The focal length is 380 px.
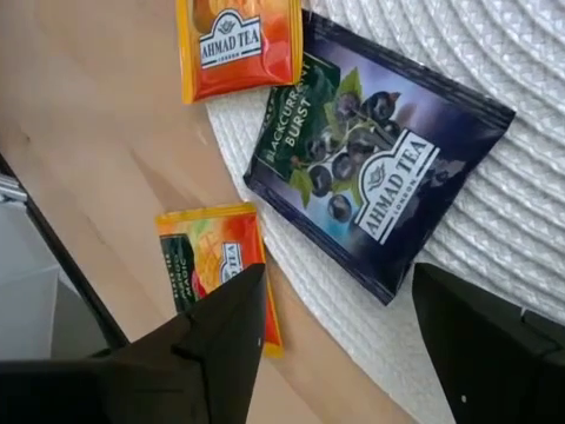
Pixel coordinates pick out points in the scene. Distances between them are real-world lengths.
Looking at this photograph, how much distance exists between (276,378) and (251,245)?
0.065 meters

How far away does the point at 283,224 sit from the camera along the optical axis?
0.504ft

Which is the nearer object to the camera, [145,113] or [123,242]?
[145,113]

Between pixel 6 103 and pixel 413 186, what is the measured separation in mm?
365

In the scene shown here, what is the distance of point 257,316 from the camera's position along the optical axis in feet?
0.294

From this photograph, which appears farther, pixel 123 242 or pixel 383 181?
pixel 123 242

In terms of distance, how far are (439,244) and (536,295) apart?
28 mm

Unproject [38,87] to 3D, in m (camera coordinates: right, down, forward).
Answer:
(-0.176, -0.090, 0.288)

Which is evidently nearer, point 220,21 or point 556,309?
point 556,309

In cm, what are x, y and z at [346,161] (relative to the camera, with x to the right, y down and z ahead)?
(2.1, -1.6, 12.2)

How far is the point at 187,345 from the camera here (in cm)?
6.2

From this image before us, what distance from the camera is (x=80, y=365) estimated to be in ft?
0.120

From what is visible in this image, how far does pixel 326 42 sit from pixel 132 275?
186 mm

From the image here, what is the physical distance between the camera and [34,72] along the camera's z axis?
28.8 centimetres

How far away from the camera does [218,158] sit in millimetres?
169

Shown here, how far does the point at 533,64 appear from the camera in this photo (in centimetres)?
8.6

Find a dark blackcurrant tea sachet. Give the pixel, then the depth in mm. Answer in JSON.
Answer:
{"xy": [380, 177], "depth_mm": 115}

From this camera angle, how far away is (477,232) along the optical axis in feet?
0.343
